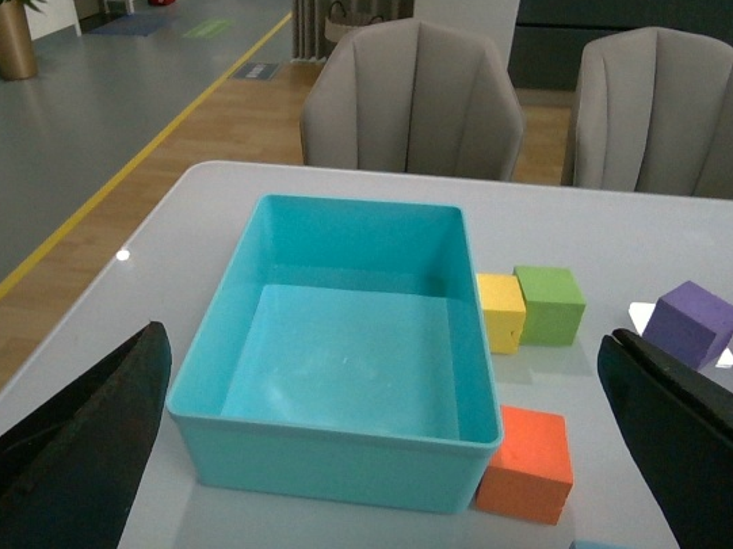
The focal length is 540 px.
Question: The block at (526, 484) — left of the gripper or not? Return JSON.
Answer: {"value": false}

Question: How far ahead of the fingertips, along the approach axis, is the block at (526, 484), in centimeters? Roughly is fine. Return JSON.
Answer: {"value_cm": 17}

